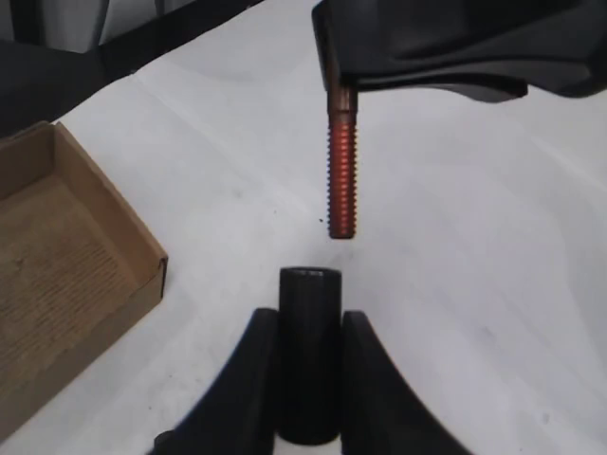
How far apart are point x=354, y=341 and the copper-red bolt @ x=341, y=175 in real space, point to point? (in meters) ~0.043 meters
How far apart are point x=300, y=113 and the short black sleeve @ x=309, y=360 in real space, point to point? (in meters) ~0.362 meters
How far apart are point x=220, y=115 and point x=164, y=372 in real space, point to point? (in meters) ~0.227 meters
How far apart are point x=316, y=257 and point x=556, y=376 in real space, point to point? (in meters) ~0.195 meters
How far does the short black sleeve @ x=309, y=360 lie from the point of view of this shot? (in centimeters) Somewhere near 10.6 centimeters.
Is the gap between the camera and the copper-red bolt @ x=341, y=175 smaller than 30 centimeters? yep
